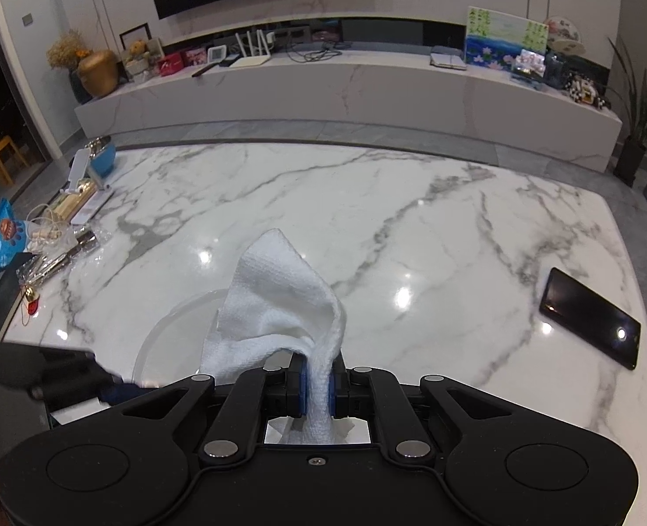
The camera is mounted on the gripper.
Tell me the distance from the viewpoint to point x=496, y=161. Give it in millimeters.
~1216mm
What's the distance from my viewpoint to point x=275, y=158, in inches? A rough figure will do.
~22in
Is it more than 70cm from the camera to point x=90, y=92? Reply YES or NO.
YES
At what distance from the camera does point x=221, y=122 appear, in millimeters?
~1661mm
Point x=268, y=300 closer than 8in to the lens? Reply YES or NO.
YES
